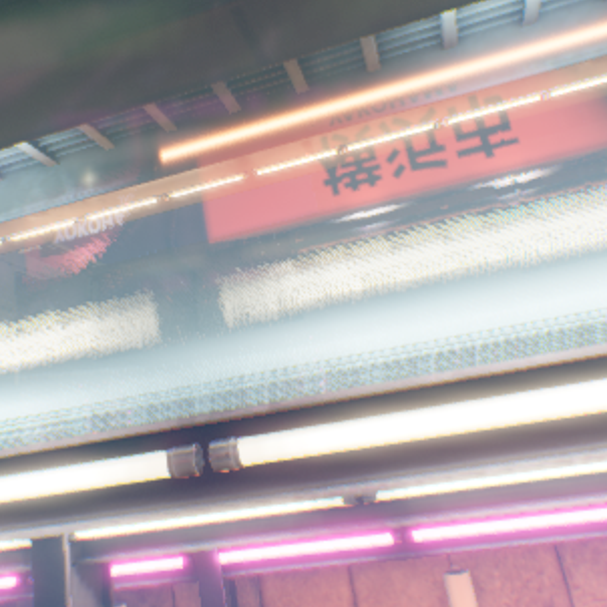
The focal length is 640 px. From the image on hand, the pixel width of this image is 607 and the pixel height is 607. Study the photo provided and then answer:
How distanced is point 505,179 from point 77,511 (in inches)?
1211

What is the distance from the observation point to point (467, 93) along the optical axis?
47.2ft

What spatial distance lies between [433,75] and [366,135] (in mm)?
2064

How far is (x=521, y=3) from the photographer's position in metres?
14.0

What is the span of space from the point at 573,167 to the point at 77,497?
3149 cm

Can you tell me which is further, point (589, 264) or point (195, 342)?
point (195, 342)

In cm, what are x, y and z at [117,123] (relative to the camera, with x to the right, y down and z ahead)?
(-483, -469, 1569)

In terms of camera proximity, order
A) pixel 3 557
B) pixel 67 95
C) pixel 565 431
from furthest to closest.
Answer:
pixel 67 95
pixel 3 557
pixel 565 431

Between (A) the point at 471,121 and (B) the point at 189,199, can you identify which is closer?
(A) the point at 471,121

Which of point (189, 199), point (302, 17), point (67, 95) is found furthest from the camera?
point (189, 199)

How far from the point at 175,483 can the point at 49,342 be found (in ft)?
111

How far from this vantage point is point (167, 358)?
32.0 meters

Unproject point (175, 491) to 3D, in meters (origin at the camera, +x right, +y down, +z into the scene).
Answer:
(-0.46, 0.63, 2.34)

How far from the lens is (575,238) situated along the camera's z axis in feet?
97.5

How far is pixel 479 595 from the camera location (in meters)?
8.42

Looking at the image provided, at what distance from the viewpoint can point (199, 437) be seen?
2.35 meters

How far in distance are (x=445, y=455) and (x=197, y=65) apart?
34.9 ft

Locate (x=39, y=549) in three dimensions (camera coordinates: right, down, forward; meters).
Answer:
(-2.04, 1.83, 5.06)

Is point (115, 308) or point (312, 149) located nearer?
point (312, 149)

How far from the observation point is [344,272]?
3084 cm

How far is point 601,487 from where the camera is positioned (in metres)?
4.70

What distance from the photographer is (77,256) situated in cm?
4782

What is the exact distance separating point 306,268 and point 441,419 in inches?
1159
